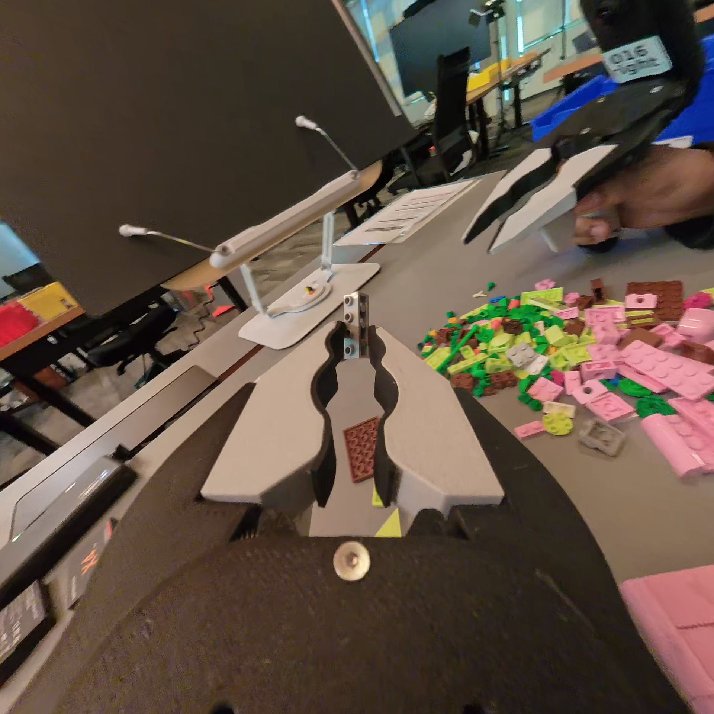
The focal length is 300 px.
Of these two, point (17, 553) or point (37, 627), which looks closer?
point (37, 627)

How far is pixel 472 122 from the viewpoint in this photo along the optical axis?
11.654 ft

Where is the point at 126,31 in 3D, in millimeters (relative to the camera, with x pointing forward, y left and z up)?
(295, 227, 320)

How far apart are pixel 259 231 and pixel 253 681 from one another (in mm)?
351

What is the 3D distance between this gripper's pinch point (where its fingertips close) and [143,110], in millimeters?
348

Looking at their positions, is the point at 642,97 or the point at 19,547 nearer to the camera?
the point at 642,97

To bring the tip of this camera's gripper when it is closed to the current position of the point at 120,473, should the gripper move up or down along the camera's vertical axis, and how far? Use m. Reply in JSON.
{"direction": "down", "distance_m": 0.130}

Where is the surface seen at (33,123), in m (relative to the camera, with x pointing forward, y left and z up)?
(0.269, 0.290, 0.210)

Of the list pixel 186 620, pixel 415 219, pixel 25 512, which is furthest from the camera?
pixel 415 219

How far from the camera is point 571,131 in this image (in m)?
0.244

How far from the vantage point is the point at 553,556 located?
54mm

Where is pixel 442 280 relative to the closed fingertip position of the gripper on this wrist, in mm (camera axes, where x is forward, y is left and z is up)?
(233, -110, 84)

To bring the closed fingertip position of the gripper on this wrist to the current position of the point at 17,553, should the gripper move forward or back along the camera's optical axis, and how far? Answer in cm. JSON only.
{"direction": "forward", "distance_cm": 10.5}

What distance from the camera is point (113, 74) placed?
291 millimetres

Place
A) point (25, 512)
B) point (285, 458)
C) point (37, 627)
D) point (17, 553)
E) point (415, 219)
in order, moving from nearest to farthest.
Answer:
point (285, 458)
point (37, 627)
point (17, 553)
point (25, 512)
point (415, 219)

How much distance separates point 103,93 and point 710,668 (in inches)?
21.34

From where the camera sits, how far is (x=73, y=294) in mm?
277

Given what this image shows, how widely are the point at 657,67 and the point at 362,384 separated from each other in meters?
0.321

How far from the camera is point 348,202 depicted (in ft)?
8.219

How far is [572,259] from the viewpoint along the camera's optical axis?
314 mm

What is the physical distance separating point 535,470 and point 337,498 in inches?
6.58

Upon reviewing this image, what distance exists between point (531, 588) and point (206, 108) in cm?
45.1

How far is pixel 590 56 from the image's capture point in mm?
1169

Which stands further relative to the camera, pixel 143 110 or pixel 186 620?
pixel 143 110

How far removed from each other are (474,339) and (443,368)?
36mm

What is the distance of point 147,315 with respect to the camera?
184.0 cm

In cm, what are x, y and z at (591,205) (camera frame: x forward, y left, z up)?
(23.8, -18.6, 12.0)
